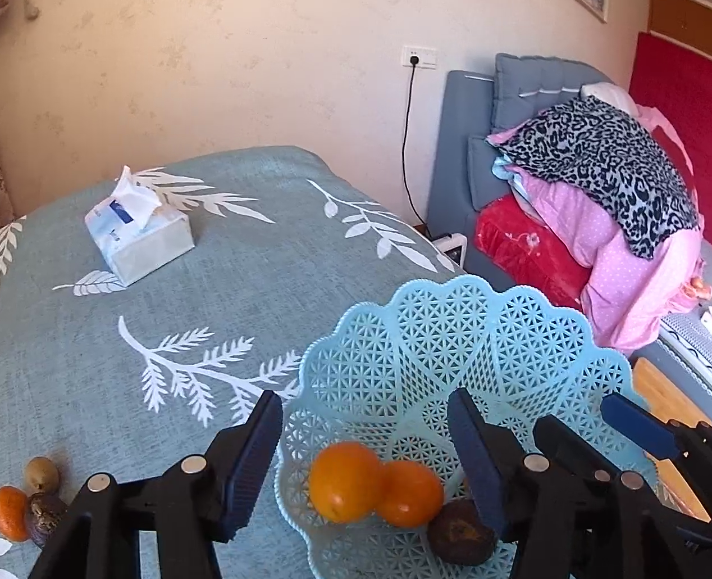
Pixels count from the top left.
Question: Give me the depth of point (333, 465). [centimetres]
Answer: 14.1 centimetres

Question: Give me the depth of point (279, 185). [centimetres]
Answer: 45.0 centimetres

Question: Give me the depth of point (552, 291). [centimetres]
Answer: 114.3 centimetres

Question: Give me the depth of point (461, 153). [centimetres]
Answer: 136.6 centimetres

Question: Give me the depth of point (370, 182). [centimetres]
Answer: 141.5 centimetres

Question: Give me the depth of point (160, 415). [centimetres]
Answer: 19.9 centimetres

